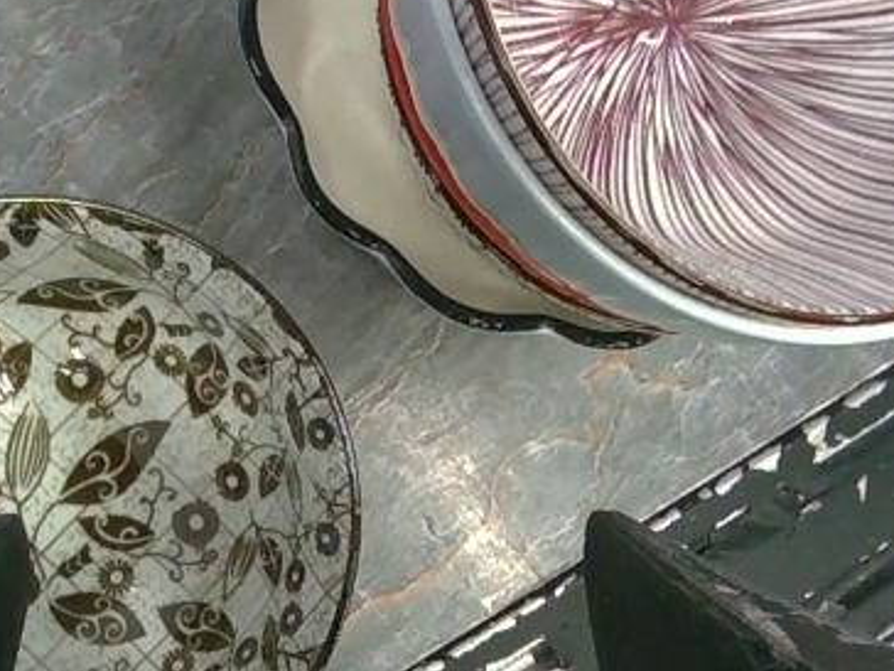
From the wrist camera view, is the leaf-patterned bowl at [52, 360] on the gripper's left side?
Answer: yes
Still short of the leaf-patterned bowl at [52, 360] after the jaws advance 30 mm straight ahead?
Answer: yes
